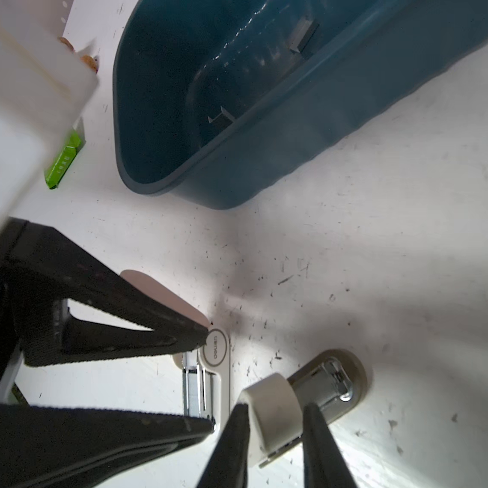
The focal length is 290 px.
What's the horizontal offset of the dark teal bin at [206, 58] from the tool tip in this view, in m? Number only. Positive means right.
-0.055

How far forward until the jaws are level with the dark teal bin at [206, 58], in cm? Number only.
22.5

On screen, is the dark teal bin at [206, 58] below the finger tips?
no

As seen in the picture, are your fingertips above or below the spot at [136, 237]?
below

